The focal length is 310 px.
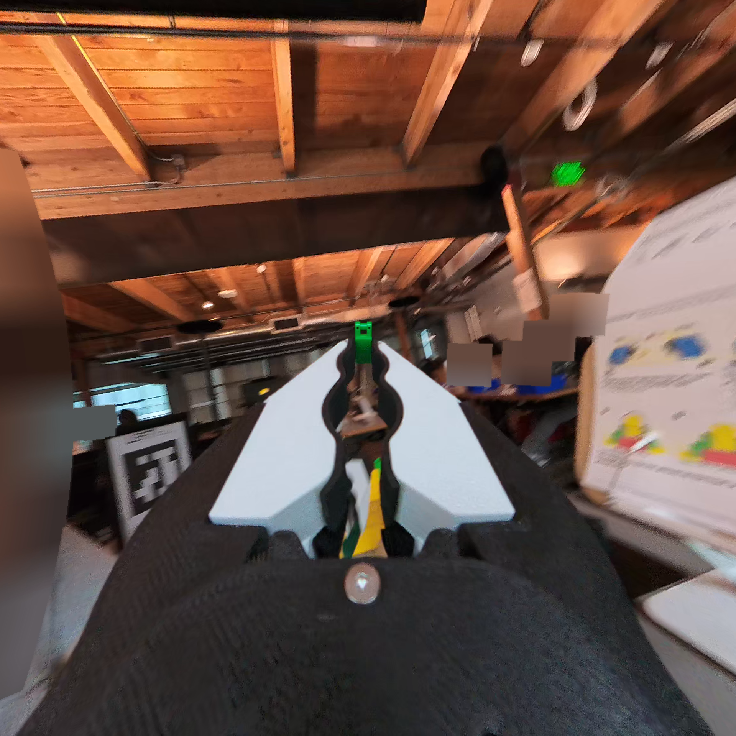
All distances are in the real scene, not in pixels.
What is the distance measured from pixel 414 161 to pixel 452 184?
50.6cm

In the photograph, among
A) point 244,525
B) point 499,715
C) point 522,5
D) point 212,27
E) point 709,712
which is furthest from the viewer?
point 522,5

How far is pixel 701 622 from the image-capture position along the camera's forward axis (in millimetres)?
342

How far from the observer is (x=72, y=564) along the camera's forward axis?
1.281ft

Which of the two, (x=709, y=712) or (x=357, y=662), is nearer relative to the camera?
(x=357, y=662)

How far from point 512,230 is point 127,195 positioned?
389.5 centimetres

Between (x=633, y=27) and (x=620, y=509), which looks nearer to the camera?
(x=620, y=509)

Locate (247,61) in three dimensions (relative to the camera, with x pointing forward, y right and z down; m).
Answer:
(2.194, -0.856, -2.180)

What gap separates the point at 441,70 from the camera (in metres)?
2.373

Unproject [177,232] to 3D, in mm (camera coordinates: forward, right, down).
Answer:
(2872, -1770, -1264)

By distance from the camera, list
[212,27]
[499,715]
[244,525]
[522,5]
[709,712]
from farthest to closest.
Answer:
[522,5] > [212,27] > [709,712] > [244,525] > [499,715]

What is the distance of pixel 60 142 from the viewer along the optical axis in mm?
2496

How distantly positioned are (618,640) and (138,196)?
3.790 m

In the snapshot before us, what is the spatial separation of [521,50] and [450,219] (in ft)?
4.366

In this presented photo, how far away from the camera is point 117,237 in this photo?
2813 millimetres

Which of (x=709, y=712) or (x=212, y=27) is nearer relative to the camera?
(x=709, y=712)

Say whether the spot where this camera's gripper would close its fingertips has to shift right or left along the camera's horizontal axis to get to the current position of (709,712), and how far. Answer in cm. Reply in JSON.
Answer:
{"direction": "right", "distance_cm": 29.6}

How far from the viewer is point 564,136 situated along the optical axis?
368.3 cm

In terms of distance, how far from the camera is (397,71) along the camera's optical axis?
8.194ft

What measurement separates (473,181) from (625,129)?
1.767 m

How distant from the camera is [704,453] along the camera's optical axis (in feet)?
0.995

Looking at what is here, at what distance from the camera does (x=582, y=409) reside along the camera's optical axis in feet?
1.487

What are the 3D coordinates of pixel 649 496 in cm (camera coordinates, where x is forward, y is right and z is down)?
(34.1, 31.1, 14.1)

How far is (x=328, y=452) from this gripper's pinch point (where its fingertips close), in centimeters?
8.3

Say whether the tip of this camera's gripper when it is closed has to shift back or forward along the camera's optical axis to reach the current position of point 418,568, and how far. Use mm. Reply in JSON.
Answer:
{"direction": "back", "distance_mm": 101}

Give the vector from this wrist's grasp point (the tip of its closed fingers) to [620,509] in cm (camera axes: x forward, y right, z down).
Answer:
(20.5, 29.5, 17.7)

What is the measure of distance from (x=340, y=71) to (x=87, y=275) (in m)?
2.817
